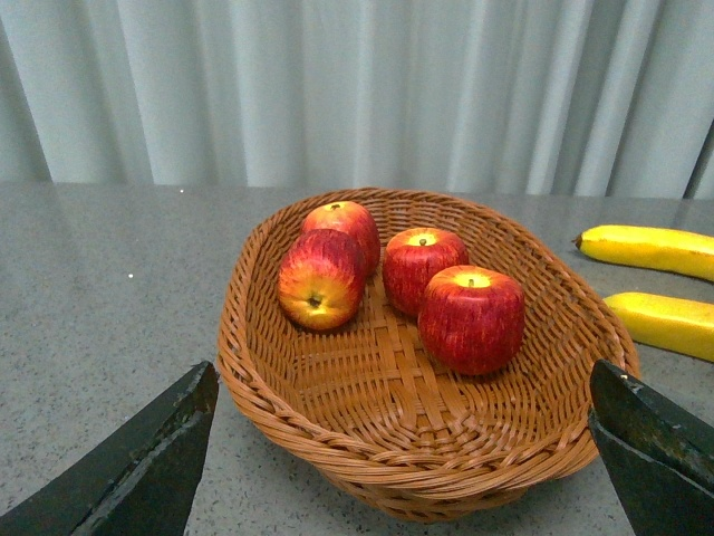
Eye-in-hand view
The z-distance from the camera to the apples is 0.271 metres.
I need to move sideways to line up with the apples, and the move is 0.061 metres right.
